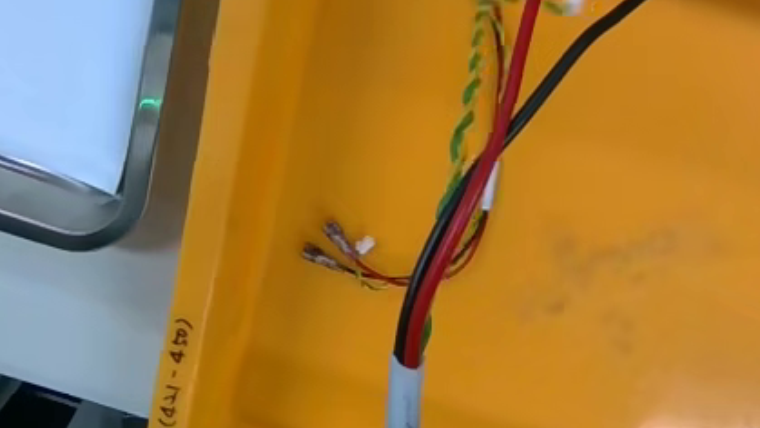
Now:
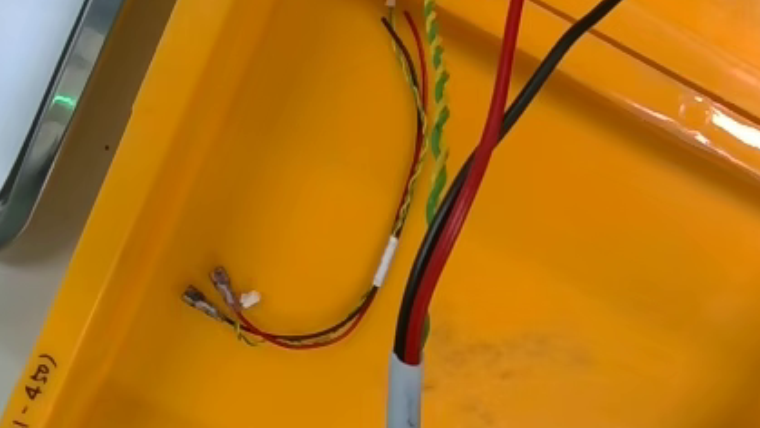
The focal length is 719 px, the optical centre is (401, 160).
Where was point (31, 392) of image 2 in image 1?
[176, 356]
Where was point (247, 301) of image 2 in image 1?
[363, 248]
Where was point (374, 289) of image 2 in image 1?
[485, 213]
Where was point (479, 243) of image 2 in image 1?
[584, 148]
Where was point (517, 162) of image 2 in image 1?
[608, 55]
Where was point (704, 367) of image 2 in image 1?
out of view
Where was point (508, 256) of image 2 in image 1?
[618, 156]
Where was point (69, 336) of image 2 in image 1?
[198, 298]
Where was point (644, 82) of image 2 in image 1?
out of view
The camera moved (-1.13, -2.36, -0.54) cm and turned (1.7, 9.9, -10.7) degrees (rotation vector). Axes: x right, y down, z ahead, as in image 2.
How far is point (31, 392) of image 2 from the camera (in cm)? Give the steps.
Match in image 1: (176, 356)
Lens distortion: small
Without the rotation = (176, 356) rotated by (-1.7, -9.9, 10.7) degrees = (-10, 334)
Shift in y = 334 - 392 = -58 px
Pixels from centre = 334 - 160 = 174 px
Depth = (focal length * move down - pixels from centre * move ahead) / shift = (719 * (-2.36) - 174 * (-0.54)) / (-58) = (-1696.84 - (-93.96)) / (-58) = -1602.88 / (-58) = 27.6 cm
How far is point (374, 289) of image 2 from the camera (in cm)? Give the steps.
Match in image 1: (485, 213)
Lens distortion: small
Without the rotation = (485, 213) rotated by (-1.7, -9.9, 10.7) degrees = (348, 237)
Shift in y = 237 - 289 = -52 px
Pixels from centre = 237 - 160 = 77 px
Depth = (focal length * move down - pixels from centre * move ahead) / shift = (719 * (-2.36) - 77 * (-0.54)) / (-52) = (-1696.84 - (-41.58)) / (-52) = -1655.26 / (-52) = 31.8 cm
